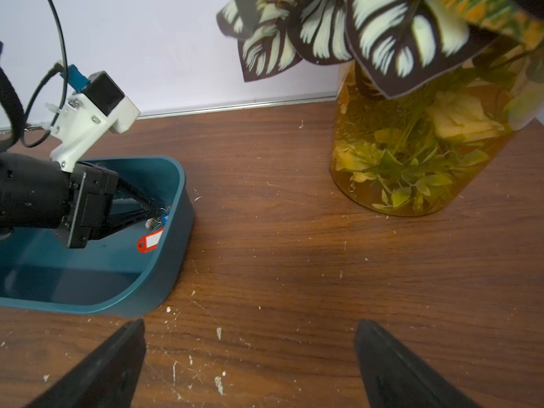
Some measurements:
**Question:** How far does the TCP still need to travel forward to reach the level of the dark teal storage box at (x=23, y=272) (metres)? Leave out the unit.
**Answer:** 0.158

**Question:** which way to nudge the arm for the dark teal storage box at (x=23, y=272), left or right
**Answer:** left

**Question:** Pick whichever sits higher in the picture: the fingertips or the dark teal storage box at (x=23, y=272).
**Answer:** the dark teal storage box at (x=23, y=272)

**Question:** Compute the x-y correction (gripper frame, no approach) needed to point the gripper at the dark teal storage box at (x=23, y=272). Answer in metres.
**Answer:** left: 0.277, down: 0.113

